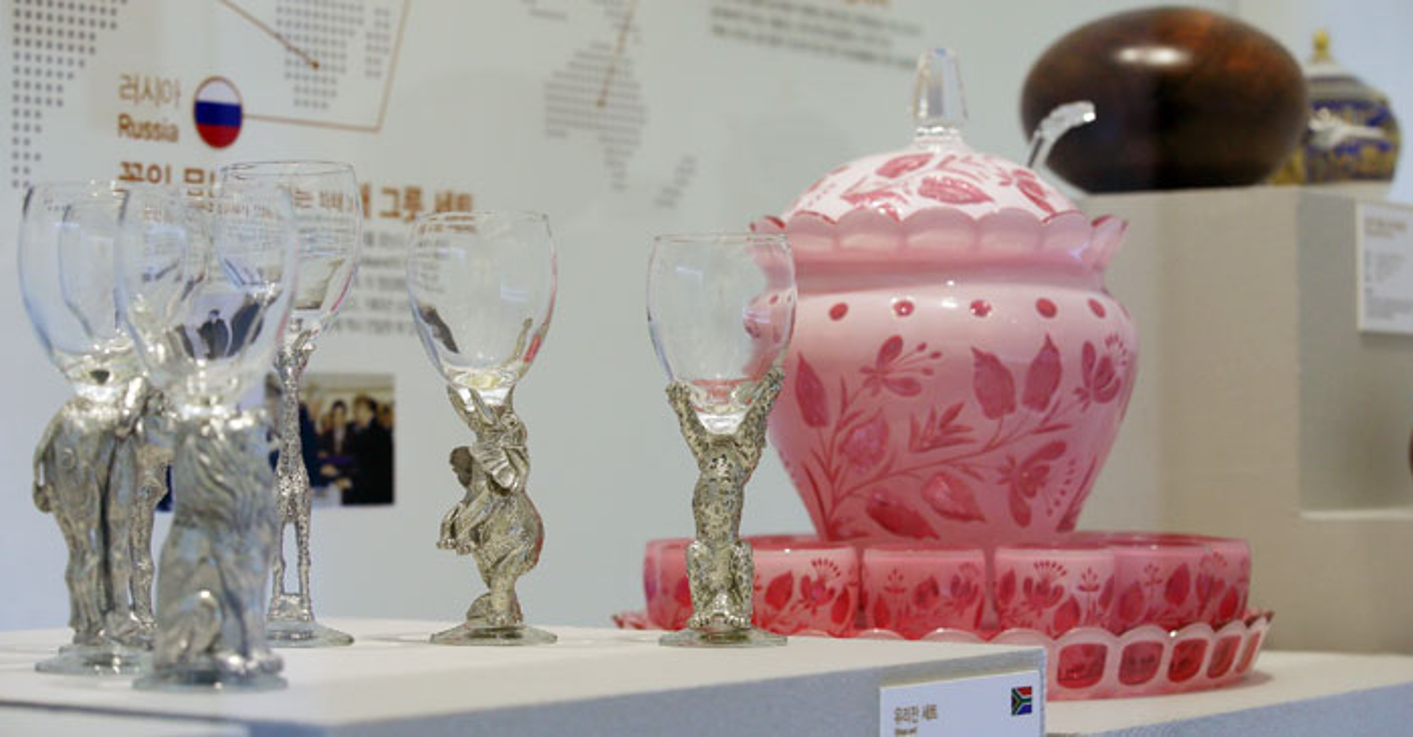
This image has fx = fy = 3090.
**Question:** Range to the pink glass tray at pixel (1111, 655)?
(a) 21.1 feet (b) 5.3 feet (c) 10.6 feet
**Answer:** (b) 5.3 feet

**Question:** How far off is the silver figurine stem at pixel (295, 511) from the pink glass jar at pixel (947, 348)?
(a) 0.8 feet (b) 1.4 feet (c) 2.5 feet (d) 0.5 feet
**Answer:** (b) 1.4 feet

**Question:** Could you figure out which of the wine glass at pixel (206, 380) and the pink glass jar at pixel (947, 348) is farther away?
(a) the pink glass jar (b) the wine glass
**Answer:** (a) the pink glass jar

**Question:** Distance from the pink glass tray at pixel (1111, 655) to the wine glass at pixel (206, 380)?
(a) 2.0 feet (b) 1.1 feet
**Answer:** (a) 2.0 feet

**Question:** point (864, 352) or the silver figurine stem at pixel (295, 511) nearer to camera
(a) the silver figurine stem at pixel (295, 511) (b) point (864, 352)
**Answer:** (a) the silver figurine stem at pixel (295, 511)

**Question:** Is point (491, 501) farther from the camera than point (348, 594), or is it the other way around?
(a) point (491, 501) (b) point (348, 594)
**Answer:** (b) point (348, 594)

**Question:** Camera-to-point (1365, 309) range?
(a) 7.0 feet (b) 1.7 feet (c) 0.9 feet (d) 3.5 feet
**Answer:** (a) 7.0 feet

